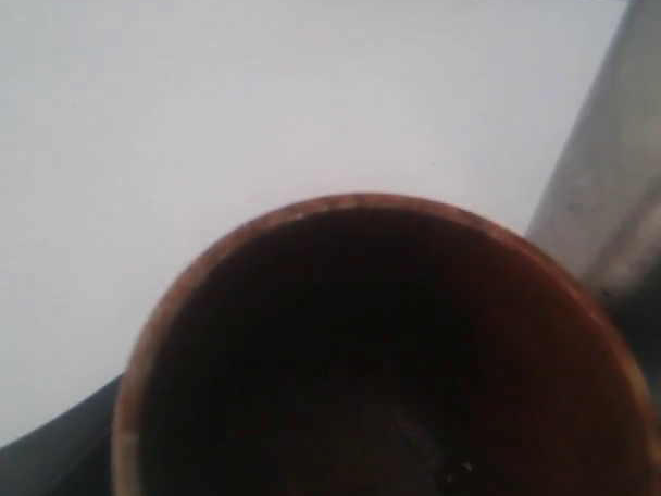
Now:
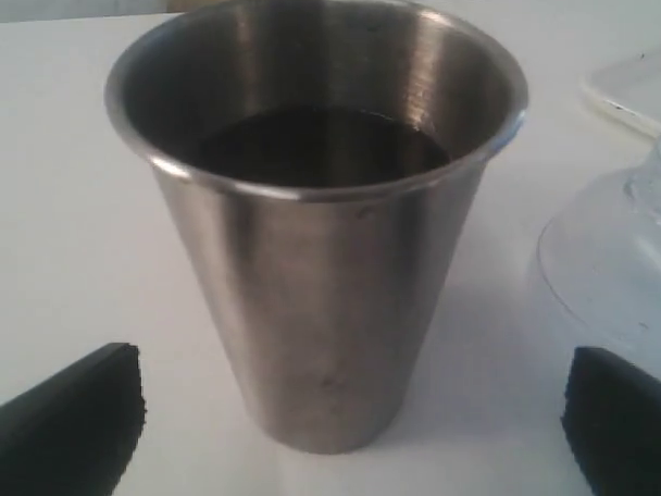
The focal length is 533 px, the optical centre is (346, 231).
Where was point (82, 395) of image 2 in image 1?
on the gripper
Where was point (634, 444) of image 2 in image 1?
on the gripper
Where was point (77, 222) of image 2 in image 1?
[216, 156]
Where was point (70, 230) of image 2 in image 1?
[209, 165]
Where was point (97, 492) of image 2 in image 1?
on the gripper
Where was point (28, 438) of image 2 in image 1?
on the gripper
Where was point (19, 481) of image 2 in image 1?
on the gripper
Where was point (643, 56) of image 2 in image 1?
out of view
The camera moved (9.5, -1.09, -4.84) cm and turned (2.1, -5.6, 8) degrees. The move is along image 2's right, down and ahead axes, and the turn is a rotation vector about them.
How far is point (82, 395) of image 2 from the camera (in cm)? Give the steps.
Match in image 1: it moves with the camera, so can't triangulate
Depth ≈ 9.4 cm
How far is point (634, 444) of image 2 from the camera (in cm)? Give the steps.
Match in image 1: it moves with the camera, so can't triangulate
Depth ≈ 9.4 cm
